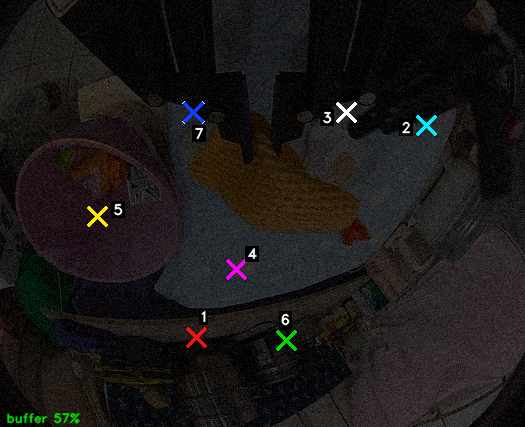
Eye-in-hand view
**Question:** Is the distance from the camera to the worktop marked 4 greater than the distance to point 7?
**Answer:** Yep

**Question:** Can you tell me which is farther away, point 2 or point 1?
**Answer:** Point 1

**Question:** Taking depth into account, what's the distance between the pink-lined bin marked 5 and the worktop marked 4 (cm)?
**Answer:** 29.2 centimetres

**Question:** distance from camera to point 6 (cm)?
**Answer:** 83.3 centimetres

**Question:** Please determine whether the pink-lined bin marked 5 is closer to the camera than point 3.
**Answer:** Nope

